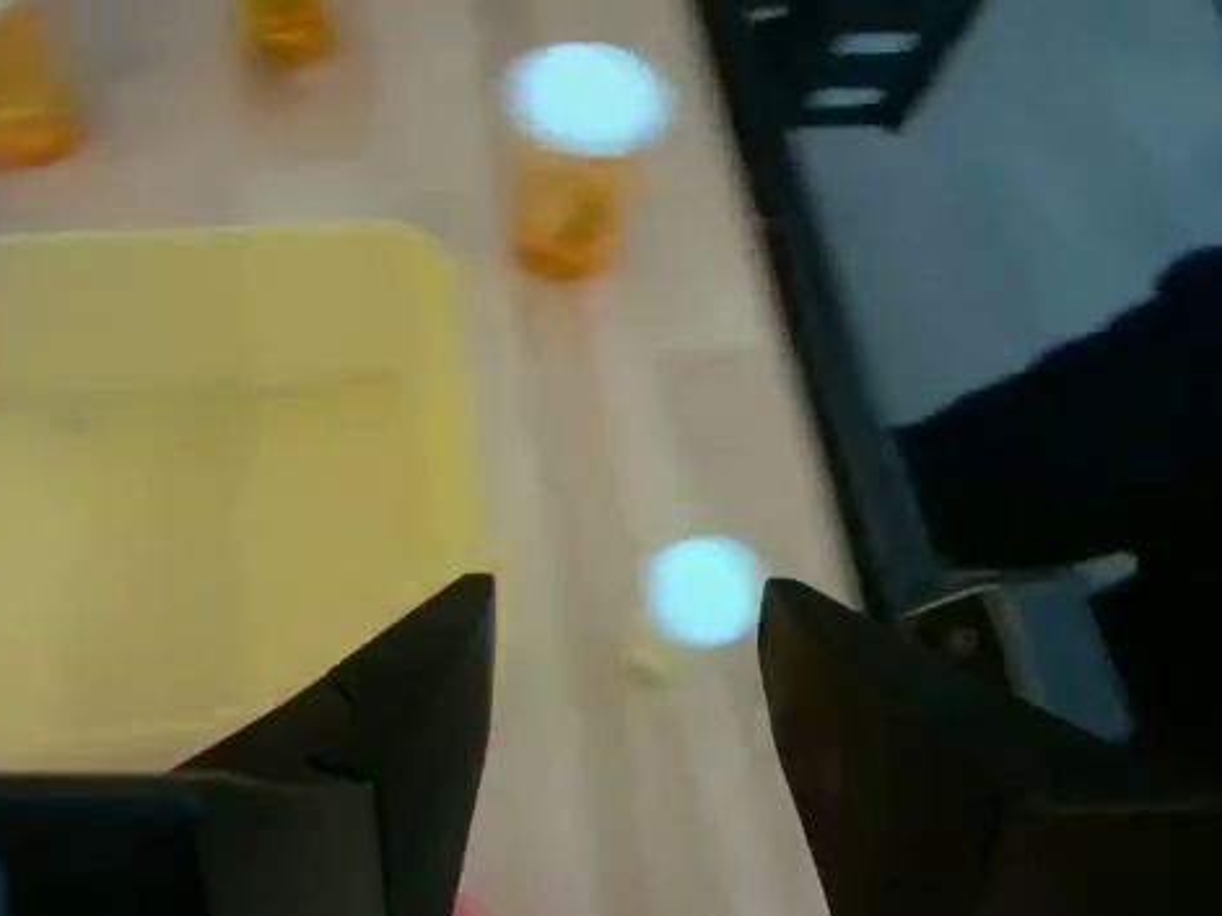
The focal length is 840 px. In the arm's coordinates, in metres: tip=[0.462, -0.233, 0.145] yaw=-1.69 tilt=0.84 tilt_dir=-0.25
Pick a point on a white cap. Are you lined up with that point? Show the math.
White cap: at (590, 102)
Spot straight below the gripper: (518, 779)
Gap right in the picture ≈ 0.009 m
Gap up in the picture ≈ 0.180 m
Picture right, in the arm's axes = (cos(yaw), sin(yaw)) = (cos(-1.69), sin(-1.69)) = (-0.119, -0.993)
Picture up, in the arm's axes = (-sin(yaw), cos(yaw)) = (0.993, -0.119)
Move = gap right · picture right + gap up · picture up = 0.009 · (-0.119, -0.993) + 0.180 · (0.993, -0.119) = (0.178, -0.030) m
Target = tip + move = (0.462, -0.233) + (0.178, -0.030) = (0.640, -0.263) m
Distance to move = √(0.178² + (-0.030)²) = 0.181 m
Lined up (within 0.02 m)? 0.181 ≥ 0.02, so no
